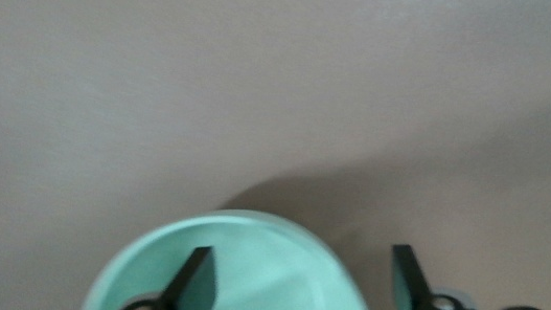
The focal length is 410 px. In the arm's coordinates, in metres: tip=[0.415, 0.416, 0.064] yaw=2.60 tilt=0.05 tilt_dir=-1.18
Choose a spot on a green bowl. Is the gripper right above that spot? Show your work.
Green bowl: at (290, 303)
Going straight down, the gripper lands at: (316, 202)
Offset right in the picture: about -0.013 m
Offset up in the picture: about -0.045 m
Picture right, in the arm's axes = (cos(yaw), sin(yaw)) = (cos(2.60), sin(2.60)) = (-0.857, 0.516)
Picture up, in the arm's axes = (-sin(yaw), cos(yaw)) = (-0.516, -0.857)
Move = offset right * picture right + offset up * picture up = -0.013 * (-0.857, 0.516) + (-0.045) * (-0.516, -0.857) = (0.034, 0.032) m
Target = tip + move = (0.415, 0.416) + (0.034, 0.032) = (0.449, 0.448) m
Length of the move = sqrt(0.034^2 + 0.032^2) = 0.047 m
Lined up (within 0.02 m)? 0.047 >= 0.02, so no
